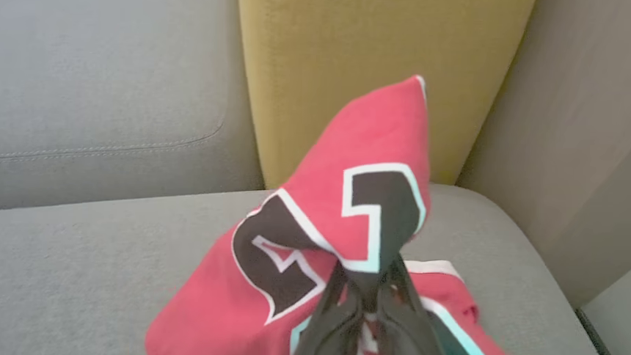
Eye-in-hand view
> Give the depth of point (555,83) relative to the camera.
Approximately 395 millimeters.
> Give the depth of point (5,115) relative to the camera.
Approximately 509 millimeters.
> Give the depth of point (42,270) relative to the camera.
Approximately 312 millimeters.
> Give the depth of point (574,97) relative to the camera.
Approximately 370 millimeters.
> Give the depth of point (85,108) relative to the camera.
Approximately 524 millimeters.
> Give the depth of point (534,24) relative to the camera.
Approximately 395 millimeters.
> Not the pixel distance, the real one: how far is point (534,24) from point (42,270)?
Approximately 533 millimeters.
